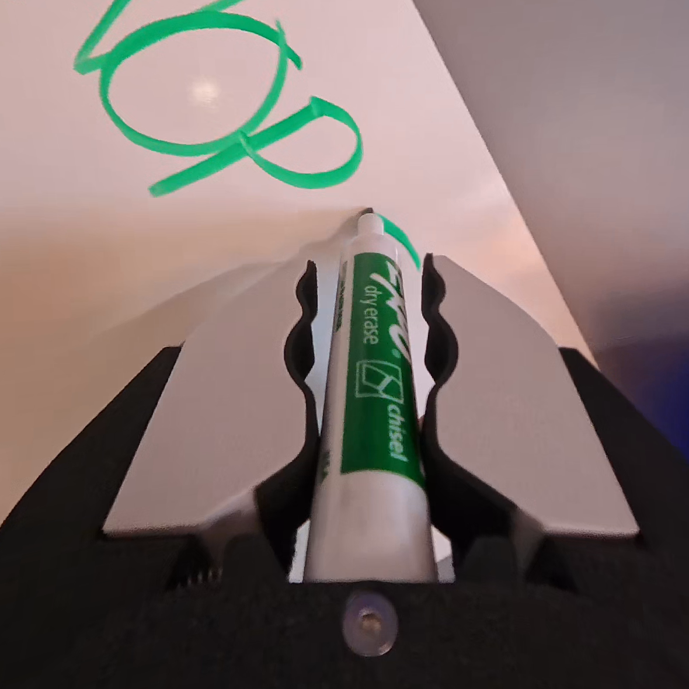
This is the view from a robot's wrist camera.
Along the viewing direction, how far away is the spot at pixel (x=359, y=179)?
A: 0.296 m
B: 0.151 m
B
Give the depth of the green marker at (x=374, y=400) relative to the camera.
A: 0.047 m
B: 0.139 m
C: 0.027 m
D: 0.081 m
D
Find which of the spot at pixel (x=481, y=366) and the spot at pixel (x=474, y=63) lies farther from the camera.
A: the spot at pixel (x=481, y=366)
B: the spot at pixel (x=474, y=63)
B
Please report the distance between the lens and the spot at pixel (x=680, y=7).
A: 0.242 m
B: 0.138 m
B
